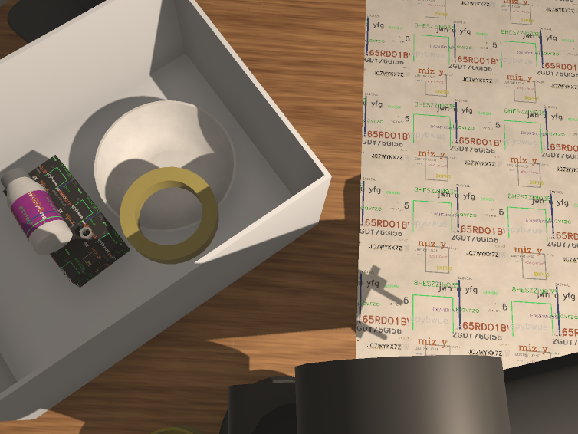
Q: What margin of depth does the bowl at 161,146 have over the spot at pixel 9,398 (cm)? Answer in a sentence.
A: The depth gap between the spot at pixel 9,398 and the farther bowl at 161,146 is 23.5 cm.
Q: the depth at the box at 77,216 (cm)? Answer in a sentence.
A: The box at 77,216 lies at roughly 73.2 cm from the camera.
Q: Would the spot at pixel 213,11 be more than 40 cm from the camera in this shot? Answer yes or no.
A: yes
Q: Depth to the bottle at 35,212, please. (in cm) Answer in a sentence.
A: The camera sees the bottle at 35,212 at a depth of 68.5 cm.
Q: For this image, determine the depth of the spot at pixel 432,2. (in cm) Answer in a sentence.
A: Measured from the camera, the spot at pixel 432,2 is 165.0 cm away.
